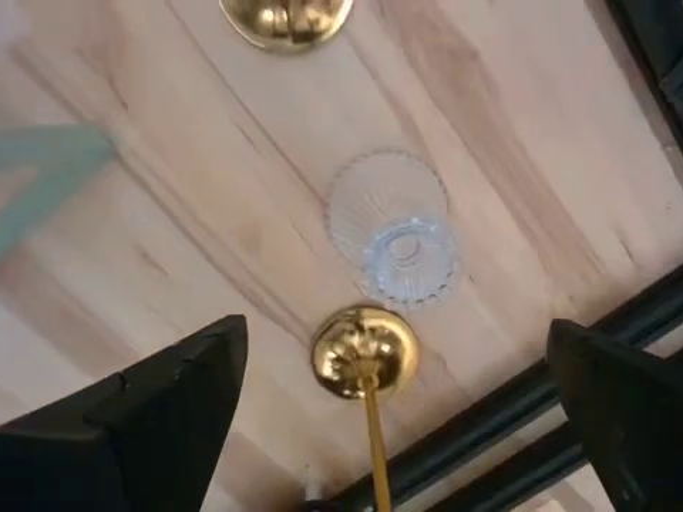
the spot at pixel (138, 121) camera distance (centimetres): 24.2
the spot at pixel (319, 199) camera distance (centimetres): 25.9
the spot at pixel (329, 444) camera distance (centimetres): 31.0
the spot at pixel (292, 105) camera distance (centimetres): 24.2
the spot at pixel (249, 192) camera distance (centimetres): 25.6
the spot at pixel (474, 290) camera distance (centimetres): 27.9
